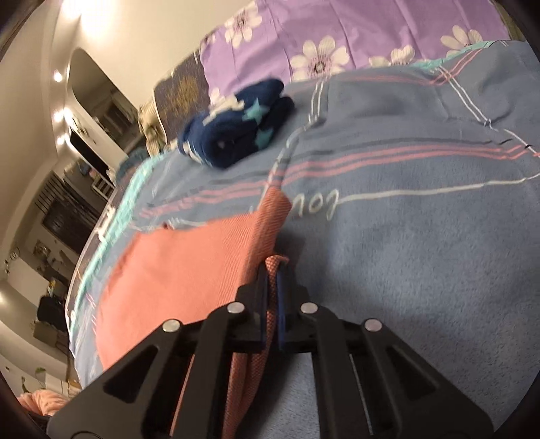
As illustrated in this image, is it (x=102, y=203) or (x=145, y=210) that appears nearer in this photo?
(x=145, y=210)

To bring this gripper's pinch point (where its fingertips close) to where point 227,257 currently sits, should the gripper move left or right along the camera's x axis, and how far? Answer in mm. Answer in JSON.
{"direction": "left", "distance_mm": 39}

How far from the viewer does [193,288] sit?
0.586ft

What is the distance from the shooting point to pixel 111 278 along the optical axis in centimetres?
30.7

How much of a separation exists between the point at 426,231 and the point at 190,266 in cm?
21.2

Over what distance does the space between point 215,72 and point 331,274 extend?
109.9 centimetres

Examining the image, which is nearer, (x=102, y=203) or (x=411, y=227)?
(x=411, y=227)

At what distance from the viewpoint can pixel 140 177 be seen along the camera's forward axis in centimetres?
77.6

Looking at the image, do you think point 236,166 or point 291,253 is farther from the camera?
point 236,166

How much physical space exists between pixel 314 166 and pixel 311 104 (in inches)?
9.24

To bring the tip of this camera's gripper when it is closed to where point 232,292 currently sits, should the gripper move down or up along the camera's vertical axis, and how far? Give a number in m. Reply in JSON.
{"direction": "down", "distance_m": 0.023}

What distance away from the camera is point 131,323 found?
0.197 metres

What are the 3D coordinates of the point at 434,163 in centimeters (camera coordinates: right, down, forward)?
(12.7, -3.9, 12.1)

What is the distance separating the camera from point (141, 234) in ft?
1.189

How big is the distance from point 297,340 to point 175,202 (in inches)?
15.35

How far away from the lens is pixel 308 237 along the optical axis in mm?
156

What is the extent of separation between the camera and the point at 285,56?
651 millimetres

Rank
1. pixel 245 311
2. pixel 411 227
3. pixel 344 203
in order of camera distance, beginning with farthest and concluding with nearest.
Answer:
pixel 344 203 → pixel 411 227 → pixel 245 311

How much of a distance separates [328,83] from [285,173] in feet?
1.006

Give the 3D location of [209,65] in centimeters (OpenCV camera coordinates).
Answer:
(-32.1, -77.7, 84.8)

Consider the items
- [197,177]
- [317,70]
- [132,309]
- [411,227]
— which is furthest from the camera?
[317,70]

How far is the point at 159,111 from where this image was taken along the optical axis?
1153mm

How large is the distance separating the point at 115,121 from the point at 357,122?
445.5 centimetres

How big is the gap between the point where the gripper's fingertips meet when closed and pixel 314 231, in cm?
4.8

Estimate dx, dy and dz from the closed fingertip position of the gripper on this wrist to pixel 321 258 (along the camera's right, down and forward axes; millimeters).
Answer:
(34, -6, 8)

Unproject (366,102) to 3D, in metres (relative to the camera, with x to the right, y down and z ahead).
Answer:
(0.169, -0.197, 0.303)

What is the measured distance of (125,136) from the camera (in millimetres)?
3054
